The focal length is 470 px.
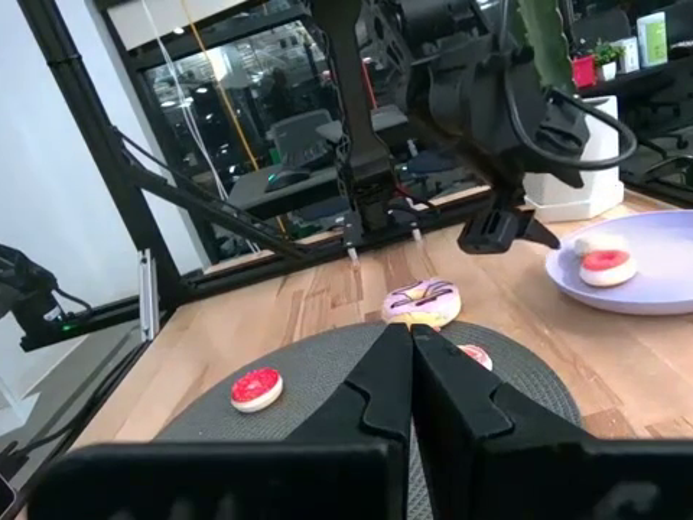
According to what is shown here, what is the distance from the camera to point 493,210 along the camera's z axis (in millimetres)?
410

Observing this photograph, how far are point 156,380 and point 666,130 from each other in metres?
4.03

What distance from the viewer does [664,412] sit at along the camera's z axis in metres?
0.29

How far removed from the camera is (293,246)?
0.80 m

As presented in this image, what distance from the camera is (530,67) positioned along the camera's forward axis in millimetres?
311

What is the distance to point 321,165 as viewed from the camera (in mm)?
1277

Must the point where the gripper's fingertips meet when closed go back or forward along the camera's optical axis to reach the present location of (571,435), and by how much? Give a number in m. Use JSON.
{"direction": "back", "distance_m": 0.053}

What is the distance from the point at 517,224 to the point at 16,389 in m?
3.15

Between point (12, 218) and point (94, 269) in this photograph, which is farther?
point (94, 269)

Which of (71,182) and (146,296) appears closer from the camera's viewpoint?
(146,296)

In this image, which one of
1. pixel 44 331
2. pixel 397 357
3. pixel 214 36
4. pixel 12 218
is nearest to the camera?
pixel 397 357

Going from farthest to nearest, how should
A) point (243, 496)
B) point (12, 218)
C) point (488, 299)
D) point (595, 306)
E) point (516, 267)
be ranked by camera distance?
1. point (12, 218)
2. point (516, 267)
3. point (488, 299)
4. point (595, 306)
5. point (243, 496)

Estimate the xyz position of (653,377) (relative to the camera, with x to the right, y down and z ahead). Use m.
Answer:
(0.216, 0.083, 0.318)

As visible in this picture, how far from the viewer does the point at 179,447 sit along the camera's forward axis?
0.118 ft

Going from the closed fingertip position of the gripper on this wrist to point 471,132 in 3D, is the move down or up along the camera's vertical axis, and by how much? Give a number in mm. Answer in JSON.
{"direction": "up", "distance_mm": 105}

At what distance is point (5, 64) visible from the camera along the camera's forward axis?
2731mm

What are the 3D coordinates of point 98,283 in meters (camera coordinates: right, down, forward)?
(-1.579, 0.153, 3.073)

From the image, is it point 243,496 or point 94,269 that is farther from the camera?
point 94,269

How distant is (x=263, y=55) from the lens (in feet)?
11.31

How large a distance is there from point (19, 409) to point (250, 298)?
8.921ft

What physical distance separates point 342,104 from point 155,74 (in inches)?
130.49

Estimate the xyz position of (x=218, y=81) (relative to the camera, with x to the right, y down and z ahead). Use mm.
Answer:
(-928, -1301, 3478)

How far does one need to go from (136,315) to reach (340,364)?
485 millimetres

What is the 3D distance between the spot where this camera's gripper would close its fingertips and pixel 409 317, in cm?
36.5

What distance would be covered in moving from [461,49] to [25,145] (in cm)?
318.4

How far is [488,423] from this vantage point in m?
0.06

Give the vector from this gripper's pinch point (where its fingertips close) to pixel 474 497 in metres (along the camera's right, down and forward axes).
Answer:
(0.001, 0.013, -0.047)
